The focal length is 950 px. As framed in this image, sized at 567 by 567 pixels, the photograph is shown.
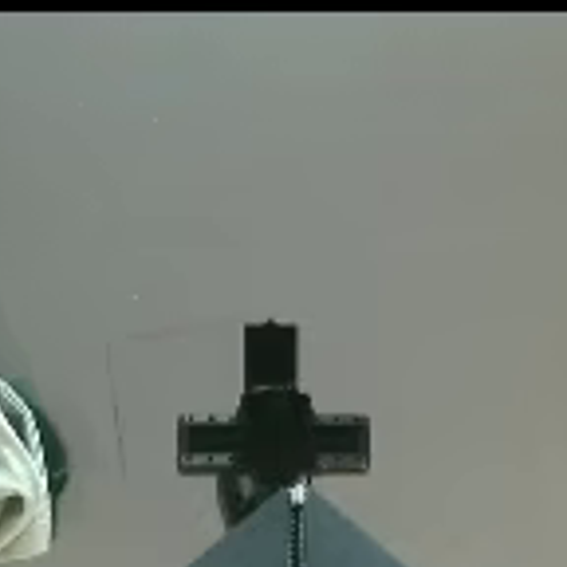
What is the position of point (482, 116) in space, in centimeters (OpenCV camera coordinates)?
(8.0, -6.7, 38.8)

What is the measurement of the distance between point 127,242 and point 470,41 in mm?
161

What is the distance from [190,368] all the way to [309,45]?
140 mm

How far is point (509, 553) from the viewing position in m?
0.373

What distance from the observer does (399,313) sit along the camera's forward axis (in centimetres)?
38.2

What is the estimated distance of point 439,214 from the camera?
1.263 ft

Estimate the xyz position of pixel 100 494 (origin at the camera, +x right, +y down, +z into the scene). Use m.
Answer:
(-0.074, 0.085, 0.378)

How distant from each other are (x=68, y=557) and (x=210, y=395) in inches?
3.44

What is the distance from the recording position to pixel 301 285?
0.384m

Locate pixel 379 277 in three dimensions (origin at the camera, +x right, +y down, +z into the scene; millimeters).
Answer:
(39, -2, 383)

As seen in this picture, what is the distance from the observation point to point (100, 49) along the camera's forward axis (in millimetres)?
394

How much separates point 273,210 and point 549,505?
0.163 meters

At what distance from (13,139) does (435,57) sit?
0.174 meters

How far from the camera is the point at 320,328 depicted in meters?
0.382

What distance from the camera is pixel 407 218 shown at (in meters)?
0.385

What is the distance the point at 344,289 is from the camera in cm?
38.3

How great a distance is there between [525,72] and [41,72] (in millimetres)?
197

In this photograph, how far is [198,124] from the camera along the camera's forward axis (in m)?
0.390
